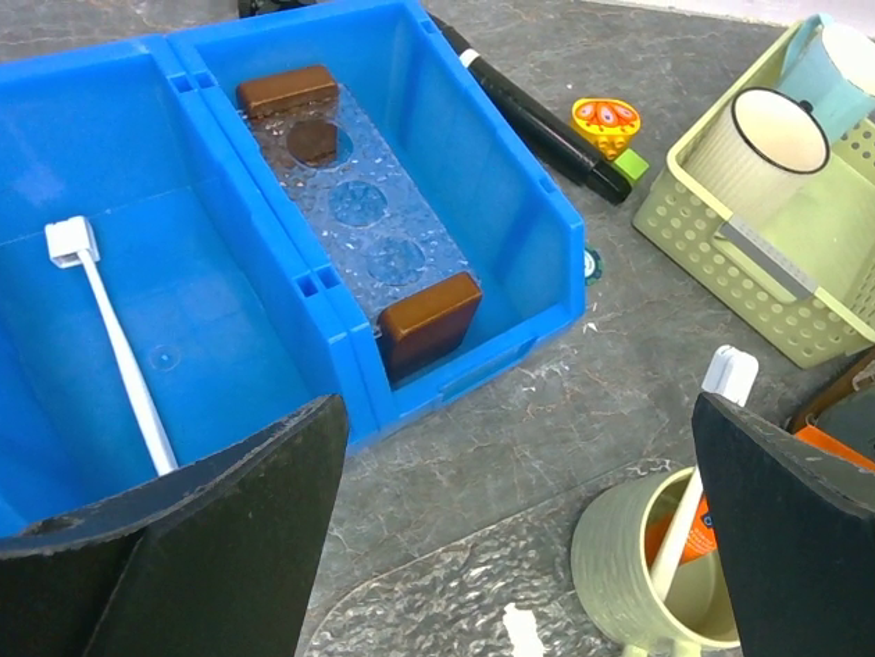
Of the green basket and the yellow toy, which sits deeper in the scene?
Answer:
Farther: the green basket
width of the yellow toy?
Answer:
Looks like 5.3 centimetres.
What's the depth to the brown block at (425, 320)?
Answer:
The depth is 32.7 centimetres.
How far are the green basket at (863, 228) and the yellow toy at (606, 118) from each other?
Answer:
Straight line: 29.0 centimetres.
